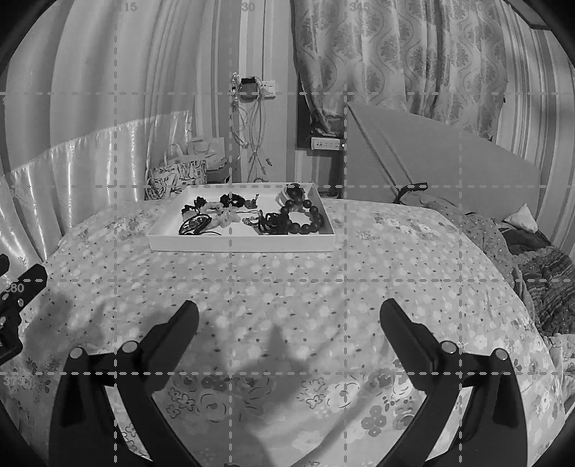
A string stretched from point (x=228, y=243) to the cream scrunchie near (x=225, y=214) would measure 0.093 metres.
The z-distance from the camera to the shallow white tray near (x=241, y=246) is 0.353 metres.
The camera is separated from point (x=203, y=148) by 0.989 metres.
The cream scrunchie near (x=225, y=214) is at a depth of 0.421 metres.
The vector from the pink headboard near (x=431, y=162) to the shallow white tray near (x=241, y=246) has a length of 1.119 metres.
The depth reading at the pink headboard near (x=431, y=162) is 0.960 metres.
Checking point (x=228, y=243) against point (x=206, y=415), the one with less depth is point (x=206, y=415).
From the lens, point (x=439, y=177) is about 0.987 metres away.
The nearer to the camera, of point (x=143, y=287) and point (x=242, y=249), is point (x=143, y=287).
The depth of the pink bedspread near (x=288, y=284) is 0.304 metres.
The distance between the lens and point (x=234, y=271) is 0.322 metres.
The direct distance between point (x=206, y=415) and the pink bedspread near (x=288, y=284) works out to 0.203 metres.
